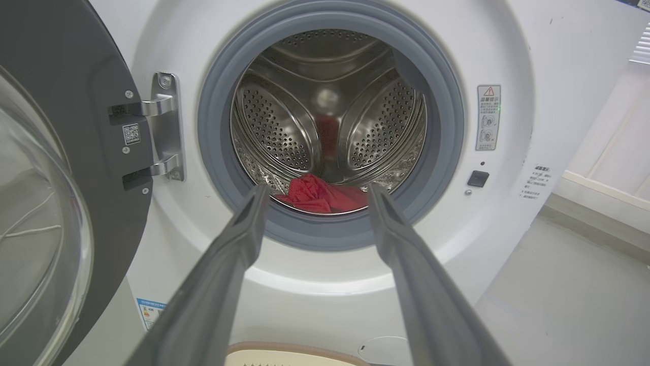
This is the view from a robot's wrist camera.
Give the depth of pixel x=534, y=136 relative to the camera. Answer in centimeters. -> About 29.1cm.
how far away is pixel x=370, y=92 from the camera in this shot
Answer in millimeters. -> About 658mm from the camera.
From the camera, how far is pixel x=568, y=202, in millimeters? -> 1462mm.
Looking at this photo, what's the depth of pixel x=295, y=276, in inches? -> Around 17.1in.
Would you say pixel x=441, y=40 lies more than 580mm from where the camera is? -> No
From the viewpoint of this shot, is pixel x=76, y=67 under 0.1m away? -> No
